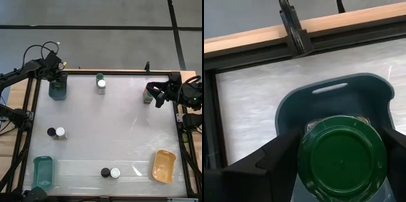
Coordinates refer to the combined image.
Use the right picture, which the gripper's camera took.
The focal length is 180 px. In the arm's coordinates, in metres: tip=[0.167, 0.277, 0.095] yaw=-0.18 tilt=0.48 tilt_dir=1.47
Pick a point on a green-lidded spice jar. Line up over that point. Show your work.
Green-lidded spice jar: pixel (341, 160)
Where the gripper would land: (341, 134)
Offset right in the picture ≈ -0.001 m
Offset up in the picture ≈ -0.010 m
Picture right, in the arm's axes = (cos(yaw), sin(yaw)) = (cos(-0.18), sin(-0.18)) = (0.984, -0.179)
Picture up, in the arm's axes = (-sin(yaw), cos(yaw)) = (0.179, 0.984)
Move = offset right × picture right + offset up × picture up = -0.001 × (0.984, -0.179) + (-0.010) × (0.179, 0.984) = (-0.003, -0.010) m
New position = tip + move = (0.167, 0.277) + (-0.003, -0.010) = (0.164, 0.267) m
Length of the move = √((-0.003)² + (-0.010)²) = 0.010 m
Lined up before moving (within 0.02 m)? 0.010 < 0.02, so yes
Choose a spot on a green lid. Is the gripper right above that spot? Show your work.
Green lid: pixel (306, 139)
Where the gripper would land: (341, 134)
Offset right in the picture ≈ -0.017 m
Offset up in the picture ≈ -0.001 m
Picture right, in the arm's axes = (cos(yaw), sin(yaw)) = (cos(-0.18), sin(-0.18)) = (0.984, -0.179)
Picture up, in the arm's axes = (-sin(yaw), cos(yaw)) = (0.179, 0.984)
Move = offset right × picture right + offset up × picture up = -0.017 × (0.984, -0.179) + (-0.001) × (0.179, 0.984) = (-0.017, 0.002) m
New position = tip + move = (0.167, 0.277) + (-0.017, 0.002) = (0.150, 0.279) m
Length of the move = √((-0.017)² + 0.002²) = 0.017 m
Lined up (within 0.02 m)? 0.017 < 0.02, so yes
